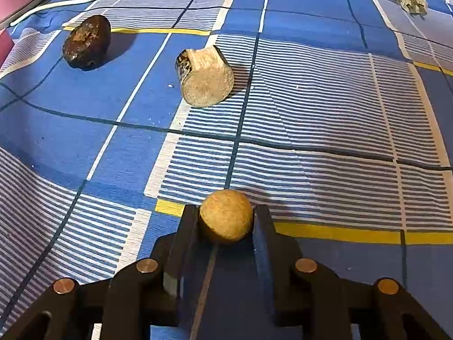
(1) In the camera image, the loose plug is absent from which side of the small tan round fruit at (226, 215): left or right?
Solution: left
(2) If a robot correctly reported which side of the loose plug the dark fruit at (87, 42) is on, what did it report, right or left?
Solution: left
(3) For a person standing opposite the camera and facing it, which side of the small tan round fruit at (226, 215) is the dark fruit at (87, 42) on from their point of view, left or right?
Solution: right
